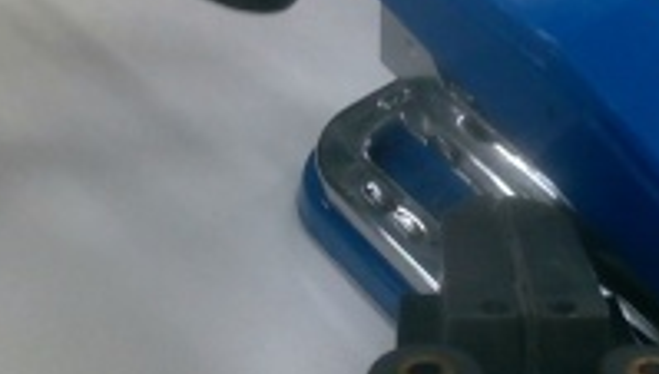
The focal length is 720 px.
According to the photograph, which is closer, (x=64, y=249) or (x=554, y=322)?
(x=554, y=322)

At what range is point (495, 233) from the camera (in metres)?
0.084

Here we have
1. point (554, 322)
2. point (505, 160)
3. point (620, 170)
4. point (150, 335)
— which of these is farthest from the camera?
point (150, 335)

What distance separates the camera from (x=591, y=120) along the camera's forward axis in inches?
3.41

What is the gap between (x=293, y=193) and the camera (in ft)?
0.487

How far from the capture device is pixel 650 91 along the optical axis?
8.6 cm

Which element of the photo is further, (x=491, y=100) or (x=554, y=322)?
(x=491, y=100)

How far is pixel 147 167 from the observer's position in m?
0.157

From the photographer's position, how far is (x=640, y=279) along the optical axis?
3.32 inches

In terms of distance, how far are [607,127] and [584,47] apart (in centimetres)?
1.1

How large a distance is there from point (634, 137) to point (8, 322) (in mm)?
111

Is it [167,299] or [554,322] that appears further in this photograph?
[167,299]

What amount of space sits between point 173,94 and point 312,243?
54 millimetres

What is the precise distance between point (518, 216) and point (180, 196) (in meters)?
0.082

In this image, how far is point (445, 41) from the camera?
0.102 metres

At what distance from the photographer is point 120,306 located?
0.135m

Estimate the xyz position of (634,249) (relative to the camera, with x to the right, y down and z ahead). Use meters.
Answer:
(0.038, 0.008, 0.085)

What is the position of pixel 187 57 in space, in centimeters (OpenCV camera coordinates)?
(-3.3, -3.1, 17.9)

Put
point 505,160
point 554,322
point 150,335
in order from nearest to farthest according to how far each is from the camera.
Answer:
point 554,322, point 505,160, point 150,335

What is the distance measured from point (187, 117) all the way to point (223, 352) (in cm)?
6.0

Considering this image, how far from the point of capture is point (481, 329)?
6.5 centimetres

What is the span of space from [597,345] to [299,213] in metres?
0.085

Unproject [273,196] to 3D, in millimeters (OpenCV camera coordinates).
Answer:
(-11, 2, 148)
